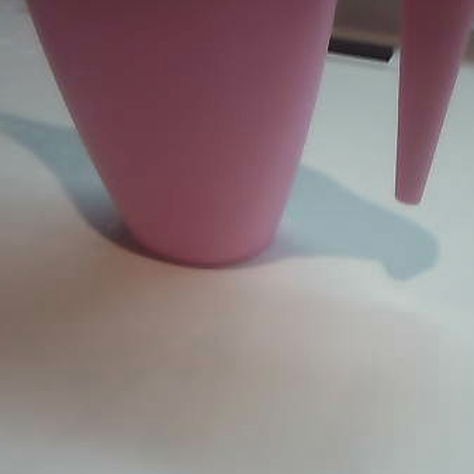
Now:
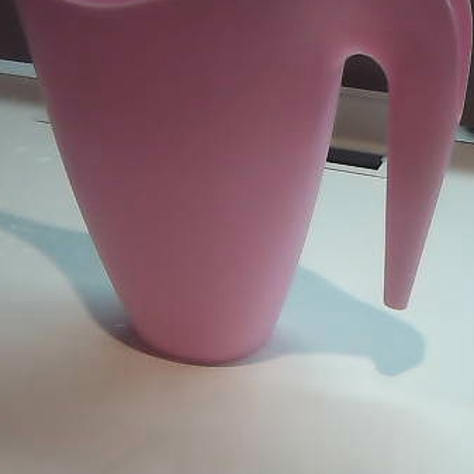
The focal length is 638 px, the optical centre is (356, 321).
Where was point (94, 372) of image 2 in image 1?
[88, 275]
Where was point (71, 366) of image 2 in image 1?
[63, 269]
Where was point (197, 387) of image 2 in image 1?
[197, 292]
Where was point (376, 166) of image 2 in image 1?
[387, 57]
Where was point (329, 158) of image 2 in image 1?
[334, 49]
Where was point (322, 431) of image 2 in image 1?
[329, 337]
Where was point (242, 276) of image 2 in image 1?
[241, 170]
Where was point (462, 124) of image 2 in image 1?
out of view
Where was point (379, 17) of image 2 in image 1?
out of view
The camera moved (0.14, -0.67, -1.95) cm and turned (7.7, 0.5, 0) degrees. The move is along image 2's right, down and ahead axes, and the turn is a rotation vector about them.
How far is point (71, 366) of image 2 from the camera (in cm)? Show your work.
In image 1: (63, 269)
Lens distortion: small
With the camera's turn undone = (63, 269) rotated by (-7.7, -0.5, 0) degrees = (57, 355)
Shift in x = 57 − 71 = -14 px
Pixels from centre = 57 − 356 = -299 px
Depth = (focal length × move right − pixels from centre × move ahead) / shift = (638 × 0.14 − (-299) × (-1.95)) / (-14) = (89.32 − 583.05) / (-14) = -493.73 / (-14) = 35.3 cm
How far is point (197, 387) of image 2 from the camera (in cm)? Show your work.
In image 1: (197, 292)
Lens distortion: small
With the camera's turn undone = (197, 292) rotated by (-7.7, -0.5, 0) degrees = (191, 378)
Shift in y = 378 − 387 = -9 px, too small to triangulate
Depth by eye ≈ 34.7 cm
